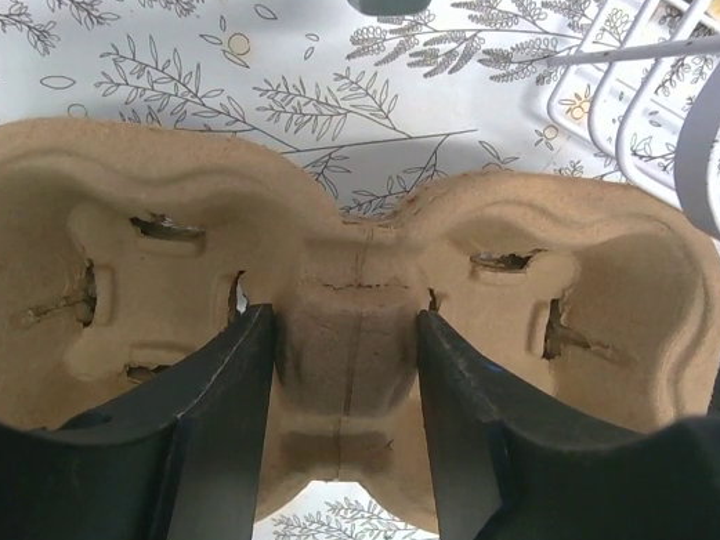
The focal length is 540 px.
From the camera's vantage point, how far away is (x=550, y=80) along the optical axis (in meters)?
0.207

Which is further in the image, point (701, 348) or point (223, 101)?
point (223, 101)

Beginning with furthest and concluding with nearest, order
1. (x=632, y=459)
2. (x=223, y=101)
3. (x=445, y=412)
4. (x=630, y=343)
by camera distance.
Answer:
1. (x=223, y=101)
2. (x=630, y=343)
3. (x=445, y=412)
4. (x=632, y=459)

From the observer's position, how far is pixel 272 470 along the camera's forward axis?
0.149 meters

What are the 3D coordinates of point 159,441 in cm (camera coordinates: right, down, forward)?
(-2.3, 1.9, 6.1)

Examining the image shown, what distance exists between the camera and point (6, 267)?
14.3 cm

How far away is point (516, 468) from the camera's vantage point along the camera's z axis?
0.055 metres

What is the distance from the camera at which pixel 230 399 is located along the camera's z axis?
0.294ft

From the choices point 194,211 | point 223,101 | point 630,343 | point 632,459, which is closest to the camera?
point 632,459

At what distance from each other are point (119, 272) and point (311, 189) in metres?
0.076

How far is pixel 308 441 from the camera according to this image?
0.490 ft

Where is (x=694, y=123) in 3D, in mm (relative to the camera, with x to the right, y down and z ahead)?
(63, -28, 102)

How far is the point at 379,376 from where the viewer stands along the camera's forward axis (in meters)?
0.144

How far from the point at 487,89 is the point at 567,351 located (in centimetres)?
10.1

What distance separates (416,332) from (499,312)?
57 mm

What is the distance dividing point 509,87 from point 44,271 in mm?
172

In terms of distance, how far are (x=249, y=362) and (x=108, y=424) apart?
0.121 feet

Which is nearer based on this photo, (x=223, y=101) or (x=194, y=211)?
(x=194, y=211)

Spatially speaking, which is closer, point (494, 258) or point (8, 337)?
point (8, 337)

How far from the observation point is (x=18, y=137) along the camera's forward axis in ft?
0.401

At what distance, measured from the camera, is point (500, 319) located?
0.622ft

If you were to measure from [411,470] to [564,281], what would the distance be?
0.083m

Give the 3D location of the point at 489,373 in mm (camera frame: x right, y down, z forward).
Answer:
(23, 18, 97)
